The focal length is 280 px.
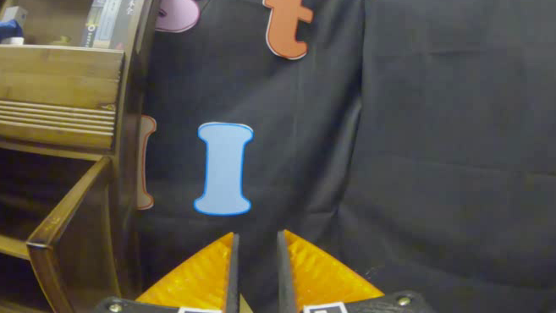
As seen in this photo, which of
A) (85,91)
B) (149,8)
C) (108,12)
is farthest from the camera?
(149,8)

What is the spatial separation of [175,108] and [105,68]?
393 millimetres

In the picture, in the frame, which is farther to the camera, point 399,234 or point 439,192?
point 399,234

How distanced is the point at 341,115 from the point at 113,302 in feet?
2.941

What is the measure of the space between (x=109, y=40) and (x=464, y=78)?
82.4 cm

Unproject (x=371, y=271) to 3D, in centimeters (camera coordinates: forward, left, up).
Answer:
(76.1, -30.5, -42.6)

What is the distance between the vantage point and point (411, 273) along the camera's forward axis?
0.644m

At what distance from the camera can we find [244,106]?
0.744 metres

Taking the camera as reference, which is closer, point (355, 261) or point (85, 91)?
point (85, 91)

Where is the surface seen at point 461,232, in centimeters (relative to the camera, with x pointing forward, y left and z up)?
(54.7, -46.6, -23.3)

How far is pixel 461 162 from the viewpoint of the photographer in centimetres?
57.8

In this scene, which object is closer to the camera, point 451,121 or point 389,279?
point 451,121

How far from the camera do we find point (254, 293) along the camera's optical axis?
2.761 feet

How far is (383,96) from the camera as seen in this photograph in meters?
0.813

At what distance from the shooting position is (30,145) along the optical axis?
0.240m

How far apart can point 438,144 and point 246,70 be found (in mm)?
593

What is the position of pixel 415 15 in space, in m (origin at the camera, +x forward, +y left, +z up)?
(0.697, -0.475, 0.503)

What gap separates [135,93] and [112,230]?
288 mm

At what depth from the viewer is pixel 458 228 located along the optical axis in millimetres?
557

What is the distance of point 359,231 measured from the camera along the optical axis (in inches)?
32.86

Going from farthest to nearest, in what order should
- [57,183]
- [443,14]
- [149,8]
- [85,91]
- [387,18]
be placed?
[387,18] → [443,14] → [57,183] → [149,8] → [85,91]

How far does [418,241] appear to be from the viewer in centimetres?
64.9

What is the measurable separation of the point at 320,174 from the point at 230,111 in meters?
0.380
